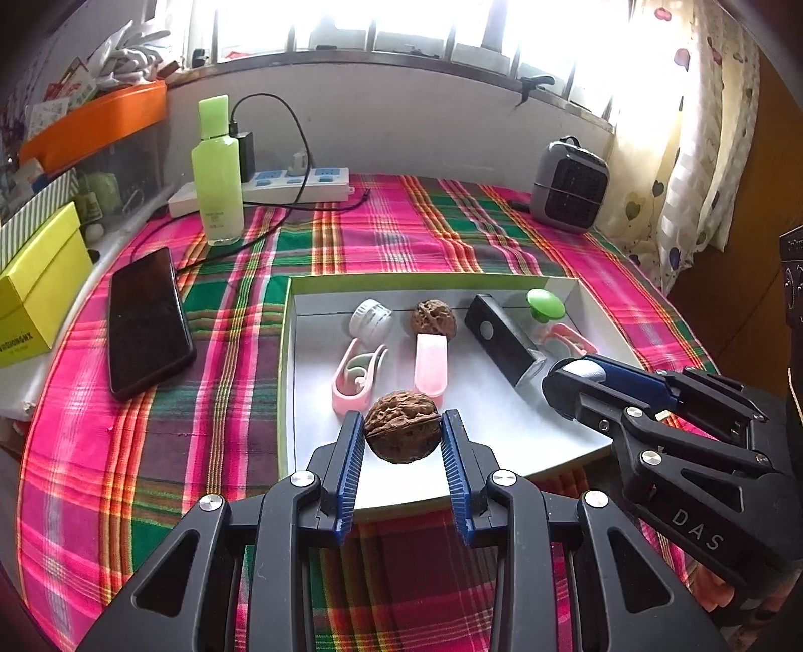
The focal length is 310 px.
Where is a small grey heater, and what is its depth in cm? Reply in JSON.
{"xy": [570, 188], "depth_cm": 35.6}
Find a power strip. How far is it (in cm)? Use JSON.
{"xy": [292, 183], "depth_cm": 33.4}
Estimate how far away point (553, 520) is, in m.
0.063
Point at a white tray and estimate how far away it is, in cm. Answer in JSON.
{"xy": [502, 442], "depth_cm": 16.9}
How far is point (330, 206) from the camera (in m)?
0.347
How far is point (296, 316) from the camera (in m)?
0.210
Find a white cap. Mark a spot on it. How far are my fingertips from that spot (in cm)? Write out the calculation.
Where the fingertips would meet: at (400, 421), depth ~ 13.1 cm
White cap: at (370, 317), depth ~ 18.7 cm
Ahead = object depth - fingertip depth = 18.7 - 13.1 = 5.6 cm
Right of the fingertips ~ -1.9 cm
Down from the fingertips ~ -4.9 cm
Straight-line distance = sqrt(ahead**2 + right**2 + down**2) = sqrt(5.6**2 + (-1.9)**2 + (-4.9)**2) = 7.7 cm
